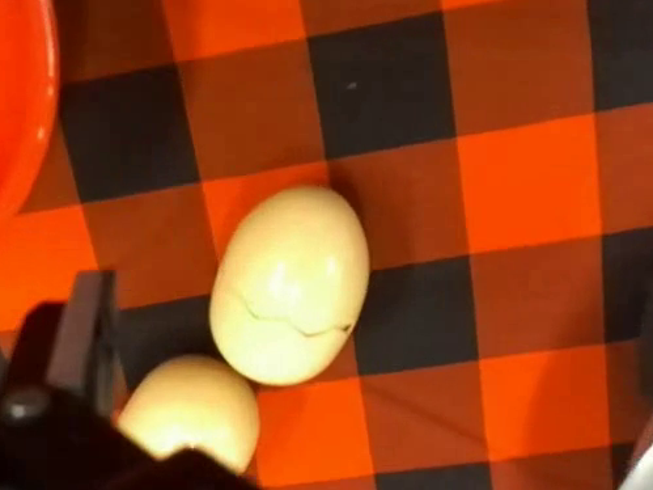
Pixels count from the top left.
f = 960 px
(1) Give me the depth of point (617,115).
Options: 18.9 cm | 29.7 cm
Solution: 29.7 cm
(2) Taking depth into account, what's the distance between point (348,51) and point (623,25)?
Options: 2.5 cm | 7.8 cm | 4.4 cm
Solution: 7.8 cm
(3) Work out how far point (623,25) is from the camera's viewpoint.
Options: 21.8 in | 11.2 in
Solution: 11.2 in
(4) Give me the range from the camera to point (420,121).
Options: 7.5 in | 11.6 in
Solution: 11.6 in
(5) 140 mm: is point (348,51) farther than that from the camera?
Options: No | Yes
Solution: Yes
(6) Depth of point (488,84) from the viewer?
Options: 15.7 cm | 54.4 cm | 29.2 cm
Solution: 29.2 cm
